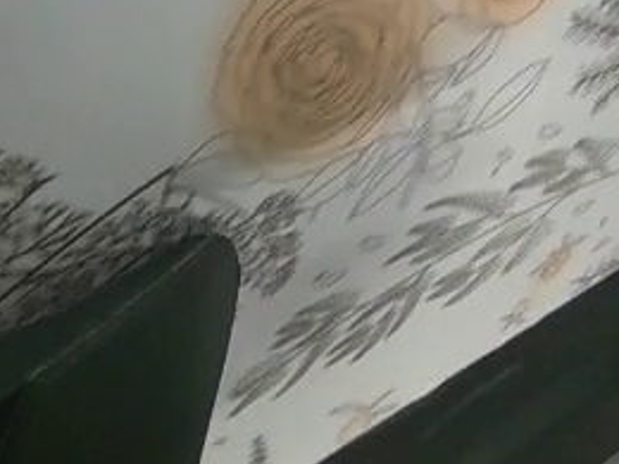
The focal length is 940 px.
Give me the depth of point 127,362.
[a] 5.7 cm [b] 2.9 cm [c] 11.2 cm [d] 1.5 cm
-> c
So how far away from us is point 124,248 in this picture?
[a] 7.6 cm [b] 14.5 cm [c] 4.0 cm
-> b
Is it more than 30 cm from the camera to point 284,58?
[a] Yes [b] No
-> b
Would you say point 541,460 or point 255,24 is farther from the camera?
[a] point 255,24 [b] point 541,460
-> b
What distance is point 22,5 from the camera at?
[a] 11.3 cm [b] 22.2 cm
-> a
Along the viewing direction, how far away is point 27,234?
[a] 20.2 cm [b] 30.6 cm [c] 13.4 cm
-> c
